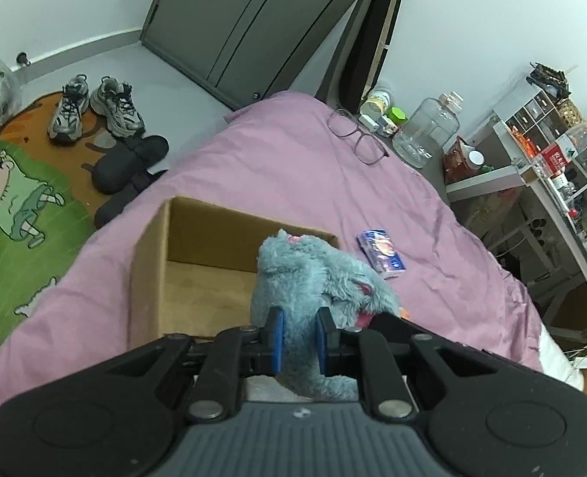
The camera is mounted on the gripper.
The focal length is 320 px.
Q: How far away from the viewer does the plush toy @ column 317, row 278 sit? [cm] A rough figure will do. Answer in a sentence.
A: The photo places the plush toy @ column 317, row 278 at a depth of 15 centimeters.
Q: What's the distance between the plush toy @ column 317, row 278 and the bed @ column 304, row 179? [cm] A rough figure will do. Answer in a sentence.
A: A straight line from the plush toy @ column 317, row 278 to the bed @ column 304, row 179 would be 32 centimeters long.
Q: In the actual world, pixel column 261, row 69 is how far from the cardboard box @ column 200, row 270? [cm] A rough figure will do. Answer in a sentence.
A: In the real scene, pixel column 261, row 69 and the cardboard box @ column 200, row 270 are separated by 108 centimeters, point to point.
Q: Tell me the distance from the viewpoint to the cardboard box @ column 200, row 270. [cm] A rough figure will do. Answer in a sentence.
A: The cardboard box @ column 200, row 270 appears at a camera distance of 30 centimeters.
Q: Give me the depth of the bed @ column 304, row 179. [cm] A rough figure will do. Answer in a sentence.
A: Along the camera's viewing axis, the bed @ column 304, row 179 is 46 centimeters out.
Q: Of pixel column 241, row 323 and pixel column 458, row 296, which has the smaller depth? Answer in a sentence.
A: Weighing pixel column 241, row 323 against pixel column 458, row 296 for camera distance, the nearer is pixel column 241, row 323.
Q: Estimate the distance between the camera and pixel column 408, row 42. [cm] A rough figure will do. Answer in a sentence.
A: The distance between the lens and pixel column 408, row 42 is 89 centimeters.
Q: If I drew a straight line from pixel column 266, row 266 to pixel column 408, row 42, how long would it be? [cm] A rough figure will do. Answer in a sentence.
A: Pixel column 408, row 42 lies at a distance from pixel column 266, row 266 of about 106 centimeters.
